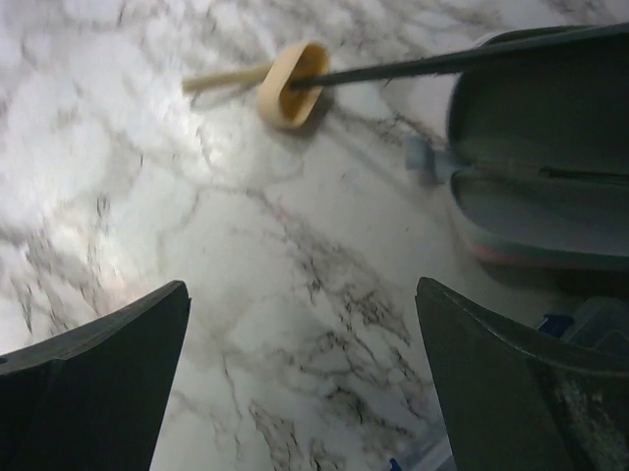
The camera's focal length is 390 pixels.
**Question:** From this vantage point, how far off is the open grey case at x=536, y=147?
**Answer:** 10 inches.

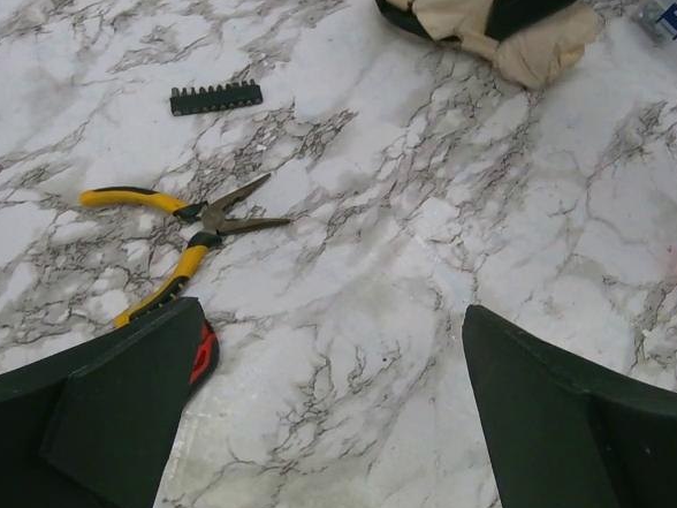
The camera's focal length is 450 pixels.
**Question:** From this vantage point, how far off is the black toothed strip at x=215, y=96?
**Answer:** 16 inches.

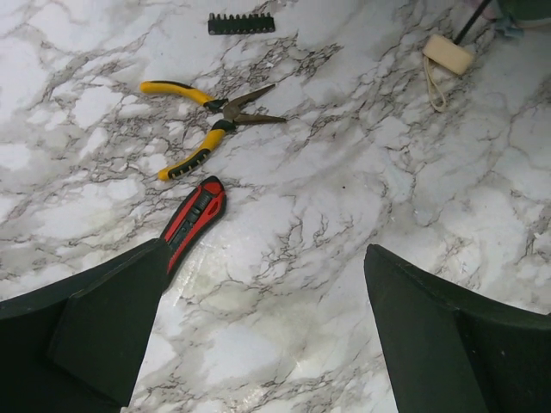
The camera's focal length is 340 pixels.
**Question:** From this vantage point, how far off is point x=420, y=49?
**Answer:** 16 inches.

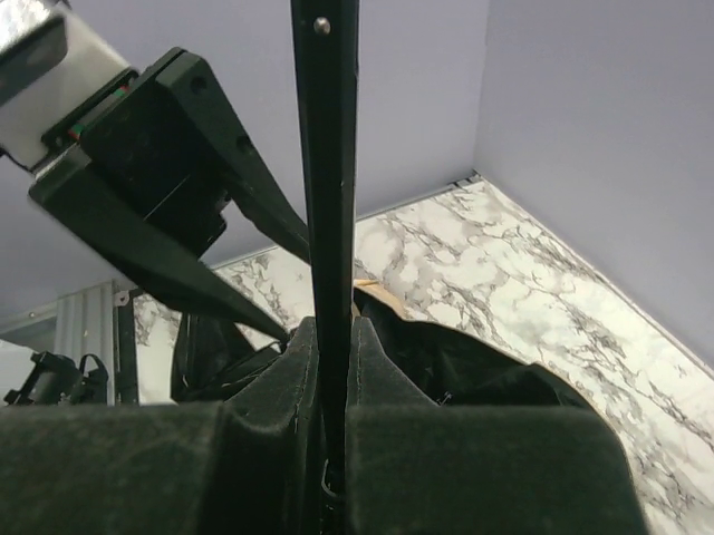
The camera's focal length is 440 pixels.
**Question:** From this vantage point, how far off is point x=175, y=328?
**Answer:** 27 inches.

